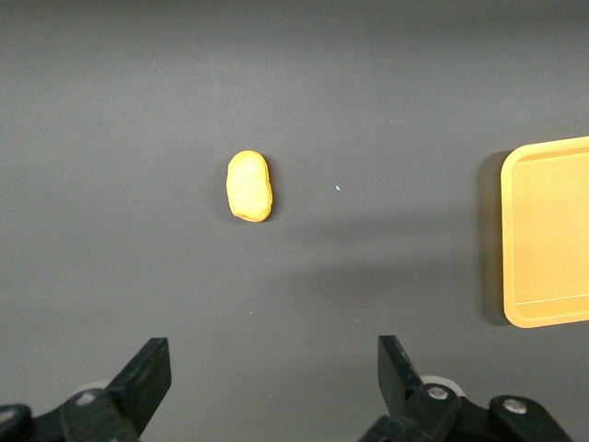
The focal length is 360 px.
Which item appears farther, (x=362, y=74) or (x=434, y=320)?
(x=434, y=320)

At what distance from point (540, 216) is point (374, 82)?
1.000 feet

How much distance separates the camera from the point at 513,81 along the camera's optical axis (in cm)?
47.1

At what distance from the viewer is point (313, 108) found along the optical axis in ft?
1.560

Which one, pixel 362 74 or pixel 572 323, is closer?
pixel 362 74

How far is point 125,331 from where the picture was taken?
53.5 centimetres

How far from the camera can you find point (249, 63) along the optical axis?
46.3 centimetres

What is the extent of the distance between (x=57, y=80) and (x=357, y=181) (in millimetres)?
420

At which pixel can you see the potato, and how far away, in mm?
(248,185), 455 mm

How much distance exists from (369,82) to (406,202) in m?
0.170

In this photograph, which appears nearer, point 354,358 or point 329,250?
point 329,250

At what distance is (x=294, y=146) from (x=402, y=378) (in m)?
0.404

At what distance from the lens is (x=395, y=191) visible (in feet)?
1.636

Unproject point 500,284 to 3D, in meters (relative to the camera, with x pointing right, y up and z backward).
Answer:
(0.302, -0.089, -0.527)

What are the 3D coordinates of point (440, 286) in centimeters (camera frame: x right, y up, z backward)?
(21.2, -9.2, -52.7)

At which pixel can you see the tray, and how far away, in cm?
(507, 240), 48.7 cm

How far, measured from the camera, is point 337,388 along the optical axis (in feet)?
1.833

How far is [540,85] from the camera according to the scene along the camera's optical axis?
0.473 meters

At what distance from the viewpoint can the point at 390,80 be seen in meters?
0.469
